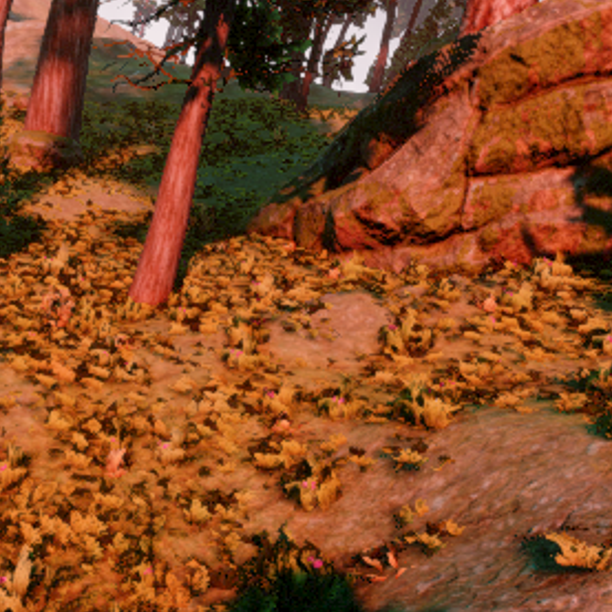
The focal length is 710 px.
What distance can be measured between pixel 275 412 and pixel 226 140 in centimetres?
2211

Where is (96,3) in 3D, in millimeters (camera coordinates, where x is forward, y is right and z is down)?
(22711, -7244, -10526)

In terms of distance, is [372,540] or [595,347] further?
[595,347]

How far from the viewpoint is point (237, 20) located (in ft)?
45.7

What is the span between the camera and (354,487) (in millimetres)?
6790

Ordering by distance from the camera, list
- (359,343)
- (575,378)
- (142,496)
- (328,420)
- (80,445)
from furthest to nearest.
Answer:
1. (359,343)
2. (575,378)
3. (328,420)
4. (80,445)
5. (142,496)

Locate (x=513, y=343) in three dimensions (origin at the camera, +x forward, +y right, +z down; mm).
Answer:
(10098, 2617, 426)

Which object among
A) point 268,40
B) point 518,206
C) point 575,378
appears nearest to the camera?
point 575,378

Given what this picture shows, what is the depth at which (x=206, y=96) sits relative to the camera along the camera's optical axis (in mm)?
11833

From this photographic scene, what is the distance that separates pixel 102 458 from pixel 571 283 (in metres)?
8.54

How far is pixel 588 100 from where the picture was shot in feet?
43.2

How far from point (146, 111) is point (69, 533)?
30.8 metres

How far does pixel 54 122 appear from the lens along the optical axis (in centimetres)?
2276

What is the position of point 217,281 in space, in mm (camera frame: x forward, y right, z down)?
(13902, -1799, -514)

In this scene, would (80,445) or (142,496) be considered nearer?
(142,496)

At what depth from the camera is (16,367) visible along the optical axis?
27.6 ft

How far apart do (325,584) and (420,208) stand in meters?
9.67

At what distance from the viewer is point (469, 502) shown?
6.04 meters

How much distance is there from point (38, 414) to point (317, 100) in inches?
1859

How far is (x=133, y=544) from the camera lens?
243 inches

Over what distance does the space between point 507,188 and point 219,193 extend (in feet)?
35.1

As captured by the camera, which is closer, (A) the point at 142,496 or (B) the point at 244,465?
(A) the point at 142,496

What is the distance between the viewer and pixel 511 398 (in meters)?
7.81
